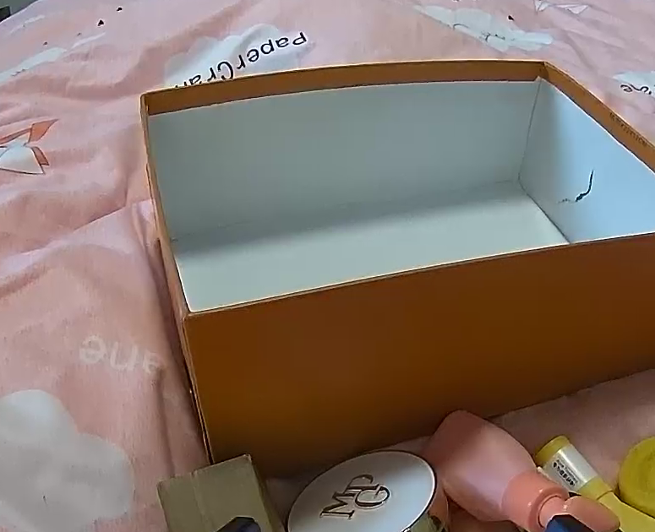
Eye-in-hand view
- depth of pixel (392, 219): 468 millimetres
- measured depth of pixel (570, 22): 931 millimetres
- nearer the camera, pixel (398, 508) or pixel (404, 127): pixel (398, 508)
